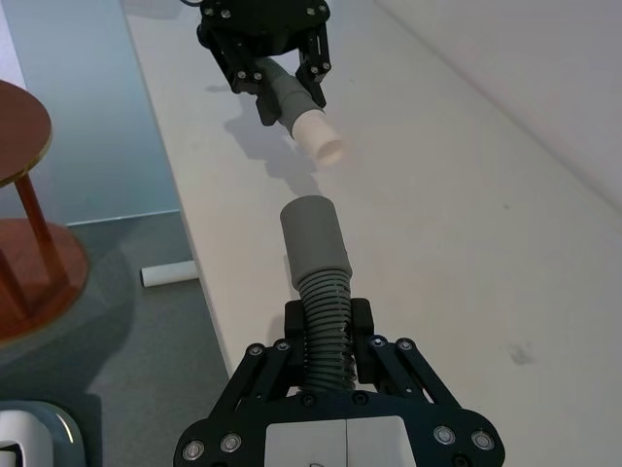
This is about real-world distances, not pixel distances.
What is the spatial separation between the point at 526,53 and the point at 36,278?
40.10 inches

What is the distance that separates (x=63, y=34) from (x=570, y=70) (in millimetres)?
1297

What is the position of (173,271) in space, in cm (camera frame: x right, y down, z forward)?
(-34.3, 9.5, 93.7)

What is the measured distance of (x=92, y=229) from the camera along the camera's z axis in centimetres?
98.0

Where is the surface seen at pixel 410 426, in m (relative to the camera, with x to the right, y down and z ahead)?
(0.027, 0.053, 0.105)

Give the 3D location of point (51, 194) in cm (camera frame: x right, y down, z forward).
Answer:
(-67.1, -10.1, 96.9)

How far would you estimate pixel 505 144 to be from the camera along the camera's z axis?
1.467ft

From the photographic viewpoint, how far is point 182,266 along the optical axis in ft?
3.115

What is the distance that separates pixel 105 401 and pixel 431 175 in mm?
772

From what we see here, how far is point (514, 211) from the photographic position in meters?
0.382

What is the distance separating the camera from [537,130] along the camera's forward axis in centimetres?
50.6

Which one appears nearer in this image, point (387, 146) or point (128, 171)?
point (387, 146)

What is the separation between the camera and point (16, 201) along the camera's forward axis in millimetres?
939

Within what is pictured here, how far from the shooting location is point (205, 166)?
14.08 inches

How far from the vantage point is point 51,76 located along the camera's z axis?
1.069 m

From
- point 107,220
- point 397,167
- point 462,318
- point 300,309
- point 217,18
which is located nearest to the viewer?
point 300,309

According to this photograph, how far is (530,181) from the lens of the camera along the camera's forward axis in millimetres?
414

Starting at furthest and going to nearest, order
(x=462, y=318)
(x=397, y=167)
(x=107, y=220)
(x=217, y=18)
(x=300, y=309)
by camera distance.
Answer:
(x=107, y=220) → (x=397, y=167) → (x=462, y=318) → (x=217, y=18) → (x=300, y=309)

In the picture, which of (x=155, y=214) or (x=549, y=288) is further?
(x=155, y=214)

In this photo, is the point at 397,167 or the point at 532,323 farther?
the point at 397,167

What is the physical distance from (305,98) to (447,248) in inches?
7.62

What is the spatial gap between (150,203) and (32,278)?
1.069ft

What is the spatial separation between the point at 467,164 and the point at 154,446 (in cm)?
75.7
